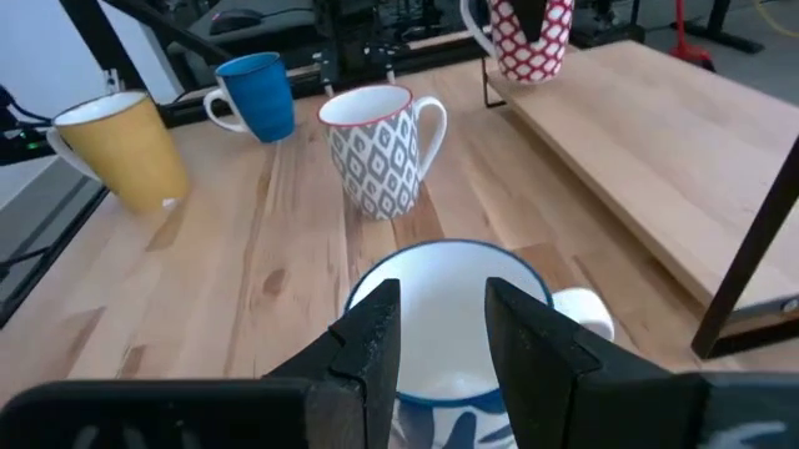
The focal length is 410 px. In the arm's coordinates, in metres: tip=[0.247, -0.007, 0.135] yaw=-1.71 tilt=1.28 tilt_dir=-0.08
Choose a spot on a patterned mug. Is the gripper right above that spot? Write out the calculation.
Patterned mug: pixel (451, 415)
Spot straight below the gripper: (461, 387)
Gap right in the image ≈ -0.005 m
Gap up in the image ≈ -0.007 m
Image right, in the arm's axes = (cos(yaw), sin(yaw)) = (cos(-1.71), sin(-1.71)) = (-0.139, -0.990)
Image up, in the arm's axes = (-sin(yaw), cos(yaw)) = (0.990, -0.139)
Move = gap right × image right + gap up × image up = -0.005 × (-0.139, -0.990) + (-0.007) × (0.990, -0.139) = (-0.006, 0.006) m
Goal = tip + move = (0.247, -0.007) + (-0.006, 0.006) = (0.241, -0.001) m
Distance to move = √((-0.006)² + 0.006²) = 0.008 m
Lined up (within 0.02 m)? 0.008 < 0.02, so yes
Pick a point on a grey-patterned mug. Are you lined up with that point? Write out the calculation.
Grey-patterned mug: pixel (378, 137)
Spot straight below the gripper: (461, 387)
Gap right in the image ≈ -0.045 m
Gap up in the image ≈ 0.229 m
Image right, in the arm's axes = (cos(yaw), sin(yaw)) = (cos(-1.71), sin(-1.71)) = (-0.139, -0.990)
Image up, in the arm's axes = (-sin(yaw), cos(yaw)) = (0.990, -0.139)
Move = gap right × image right + gap up × image up = -0.045 × (-0.139, -0.990) + 0.229 × (0.990, -0.139) = (0.233, 0.013) m
Goal = tip + move = (0.247, -0.007) + (0.233, 0.013) = (0.480, 0.006) m
Distance to move = √(0.233² + 0.013²) = 0.233 m
Lined up (within 0.02 m)? 0.233 ≥ 0.02, so no
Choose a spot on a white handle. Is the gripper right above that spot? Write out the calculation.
White handle: pixel (578, 303)
Spot straight below the gripper: (461, 387)
Gap right in the image ≈ 0.051 m
Gap up in the image ≈ 0.038 m
Image right, in the arm's axes = (cos(yaw), sin(yaw)) = (cos(-1.71), sin(-1.71)) = (-0.139, -0.990)
Image up, in the arm's axes = (-sin(yaw), cos(yaw)) = (0.990, -0.139)
Move = gap right × image right + gap up × image up = 0.051 × (-0.139, -0.990) + 0.038 × (0.990, -0.139) = (0.031, -0.056) m
Goal = tip + move = (0.247, -0.007) + (0.031, -0.056) = (0.278, -0.063) m
Distance to move = √(0.031² + (-0.056)²) = 0.064 m
Lined up (within 0.02 m)? 0.064 ≥ 0.02, so no
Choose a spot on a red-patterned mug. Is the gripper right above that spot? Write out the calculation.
Red-patterned mug: pixel (531, 24)
Spot straight below the gripper: (461, 387)
Gap right in the image ≈ 0.102 m
Gap up in the image ≈ 0.345 m
Image right, in the arm's axes = (cos(yaw), sin(yaw)) = (cos(-1.71), sin(-1.71)) = (-0.139, -0.990)
Image up, in the arm's axes = (-sin(yaw), cos(yaw)) = (0.990, -0.139)
Move = gap right × image right + gap up × image up = 0.102 × (-0.139, -0.990) + 0.345 × (0.990, -0.139) = (0.327, -0.149) m
Goal = tip + move = (0.247, -0.007) + (0.327, -0.149) = (0.574, -0.156) m
Distance to move = √(0.327² + (-0.149)²) = 0.359 m
Lined up (within 0.02 m)? 0.359 ≥ 0.02, so no
